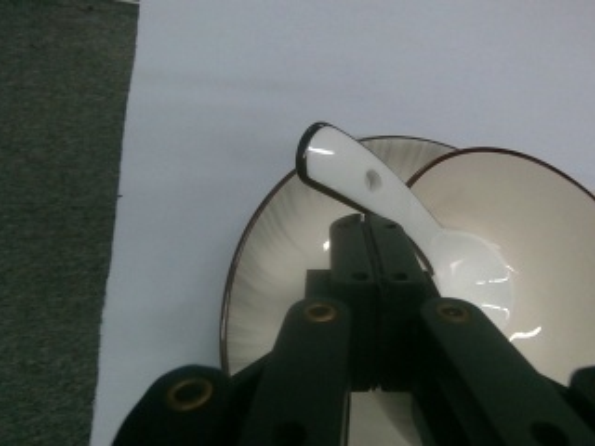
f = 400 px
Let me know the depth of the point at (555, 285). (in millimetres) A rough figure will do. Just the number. 162
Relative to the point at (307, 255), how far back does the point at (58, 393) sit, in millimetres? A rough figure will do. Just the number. 510
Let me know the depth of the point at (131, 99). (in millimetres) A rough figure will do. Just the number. 199
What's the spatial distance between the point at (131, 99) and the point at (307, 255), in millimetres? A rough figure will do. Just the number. 115
